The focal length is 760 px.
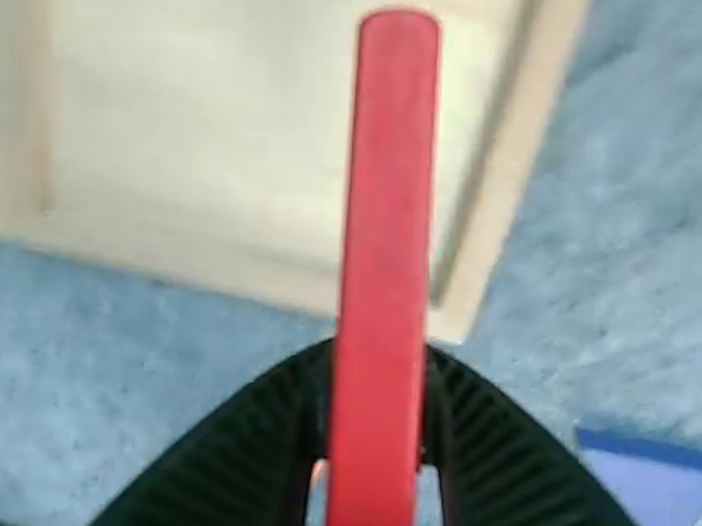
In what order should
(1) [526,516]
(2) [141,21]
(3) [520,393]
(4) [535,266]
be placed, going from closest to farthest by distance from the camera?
(1) [526,516] → (2) [141,21] → (4) [535,266] → (3) [520,393]

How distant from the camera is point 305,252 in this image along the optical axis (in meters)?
0.197

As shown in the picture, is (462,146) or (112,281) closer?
(462,146)

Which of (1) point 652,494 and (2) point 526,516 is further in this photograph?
(1) point 652,494

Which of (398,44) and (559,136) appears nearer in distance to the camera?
(398,44)

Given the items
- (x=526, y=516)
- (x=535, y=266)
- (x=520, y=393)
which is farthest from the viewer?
(x=520, y=393)

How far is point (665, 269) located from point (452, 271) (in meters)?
0.055

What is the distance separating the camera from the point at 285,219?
7.57 inches

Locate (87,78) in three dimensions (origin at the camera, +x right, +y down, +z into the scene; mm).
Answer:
(-59, -42, 178)

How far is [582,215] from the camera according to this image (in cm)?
18.4

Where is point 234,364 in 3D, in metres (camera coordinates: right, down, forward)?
(-0.033, 0.029, 0.223)

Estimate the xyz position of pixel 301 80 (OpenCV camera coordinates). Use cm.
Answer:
(-1.1, -4.1, 17.2)

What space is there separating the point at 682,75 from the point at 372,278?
0.108m

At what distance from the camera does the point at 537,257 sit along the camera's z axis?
192 millimetres

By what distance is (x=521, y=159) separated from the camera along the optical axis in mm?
170

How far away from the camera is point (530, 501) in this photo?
9.0cm

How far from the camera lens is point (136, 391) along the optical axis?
0.763 feet

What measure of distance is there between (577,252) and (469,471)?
0.354ft

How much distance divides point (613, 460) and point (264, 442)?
0.494ft

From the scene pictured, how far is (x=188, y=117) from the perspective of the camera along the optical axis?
0.180 meters

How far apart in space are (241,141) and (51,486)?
14.3cm

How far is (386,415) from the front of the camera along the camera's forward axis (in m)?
0.094

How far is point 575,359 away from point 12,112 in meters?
0.153
